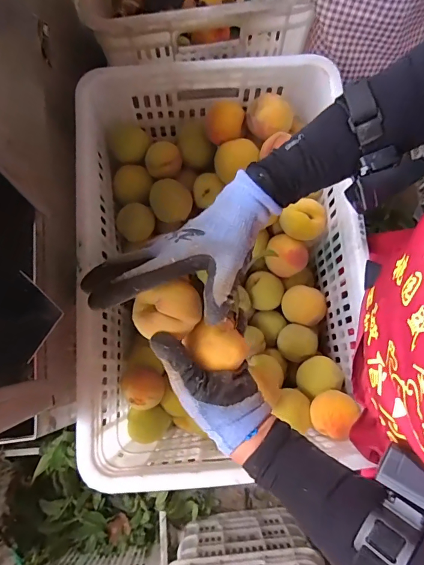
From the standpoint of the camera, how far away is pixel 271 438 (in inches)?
14.22

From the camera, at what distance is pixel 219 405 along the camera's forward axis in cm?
36.9

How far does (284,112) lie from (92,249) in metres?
0.337

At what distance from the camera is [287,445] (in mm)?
359

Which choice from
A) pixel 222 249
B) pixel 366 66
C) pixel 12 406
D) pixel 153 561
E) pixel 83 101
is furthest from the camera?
pixel 153 561

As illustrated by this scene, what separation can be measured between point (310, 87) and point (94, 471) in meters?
0.563

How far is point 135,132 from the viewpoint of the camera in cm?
61.2

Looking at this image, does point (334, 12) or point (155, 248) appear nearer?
point (155, 248)

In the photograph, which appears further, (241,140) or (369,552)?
(241,140)

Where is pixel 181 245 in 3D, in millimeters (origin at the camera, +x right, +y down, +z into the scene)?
(-28, -34, 356)

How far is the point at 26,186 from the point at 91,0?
0.408 meters

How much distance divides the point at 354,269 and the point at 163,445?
0.373 meters

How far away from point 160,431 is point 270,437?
276 millimetres

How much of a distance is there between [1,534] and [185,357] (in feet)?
3.812

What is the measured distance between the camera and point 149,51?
609 millimetres

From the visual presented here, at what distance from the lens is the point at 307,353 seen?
0.570 m

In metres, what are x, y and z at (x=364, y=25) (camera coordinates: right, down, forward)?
(0.212, -0.358, 0.540)

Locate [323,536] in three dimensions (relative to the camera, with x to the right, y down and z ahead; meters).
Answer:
(0.091, 0.207, 0.315)

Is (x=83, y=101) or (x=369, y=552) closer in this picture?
(x=369, y=552)

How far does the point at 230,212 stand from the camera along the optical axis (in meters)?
0.354

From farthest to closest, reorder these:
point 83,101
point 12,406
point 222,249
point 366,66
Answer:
point 366,66
point 83,101
point 222,249
point 12,406

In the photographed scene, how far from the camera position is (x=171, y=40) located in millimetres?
585

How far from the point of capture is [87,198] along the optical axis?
0.511m
